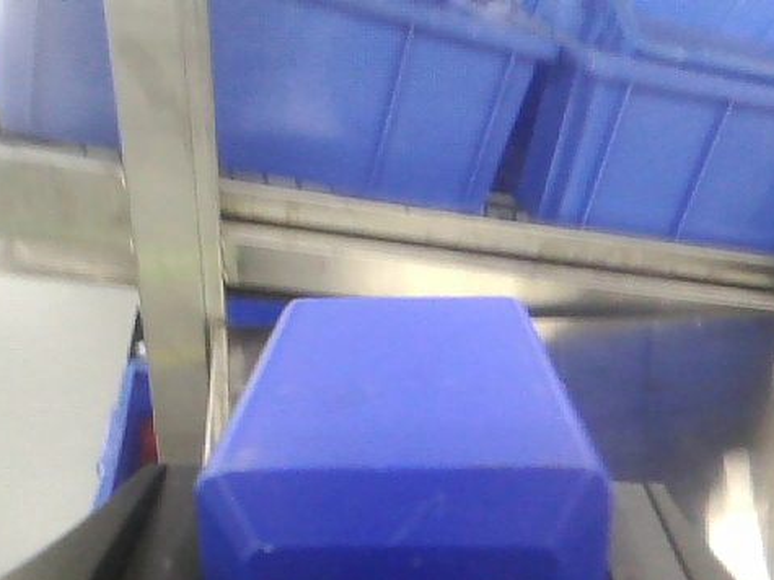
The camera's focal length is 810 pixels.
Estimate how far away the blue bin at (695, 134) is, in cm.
71.0
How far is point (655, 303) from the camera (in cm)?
73.1
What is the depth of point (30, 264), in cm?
65.5
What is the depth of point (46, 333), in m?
1.88
